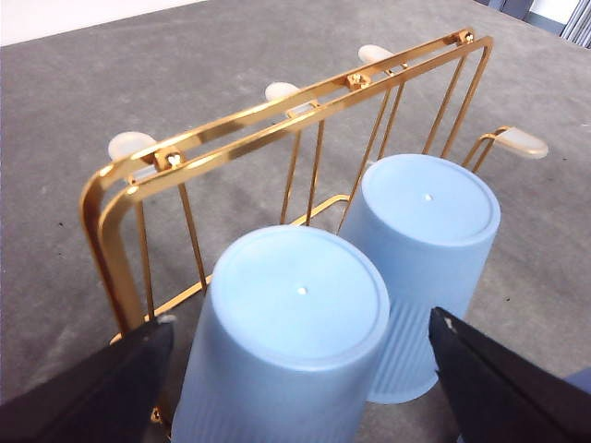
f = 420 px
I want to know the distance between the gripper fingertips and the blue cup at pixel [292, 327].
~0.2 in
